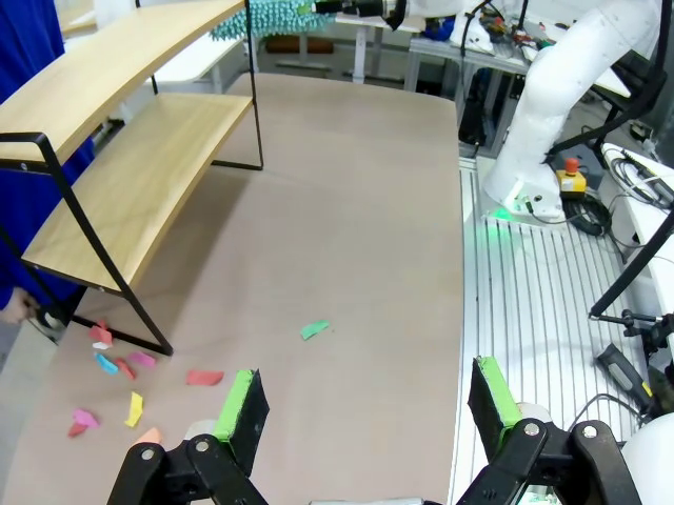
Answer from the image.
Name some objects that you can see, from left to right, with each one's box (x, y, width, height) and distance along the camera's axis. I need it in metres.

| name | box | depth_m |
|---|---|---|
| wooden shelf | [0, 0, 244, 163] | 0.278 |
| wooden shelf | [23, 94, 229, 197] | 0.456 |
| pink paper scrap | [73, 408, 27, 20] | 0.411 |
| red paper scrap | [90, 325, 23, 21] | 0.495 |
| blue paper scrap | [95, 352, 24, 23] | 0.466 |
| yellow paper scrap | [125, 392, 18, 36] | 0.432 |
| orange paper scrap | [134, 427, 28, 18] | 0.415 |
| red paper scrap | [186, 370, 38, 16] | 0.472 |
| green paper scrap | [301, 320, 29, 21] | 0.527 |

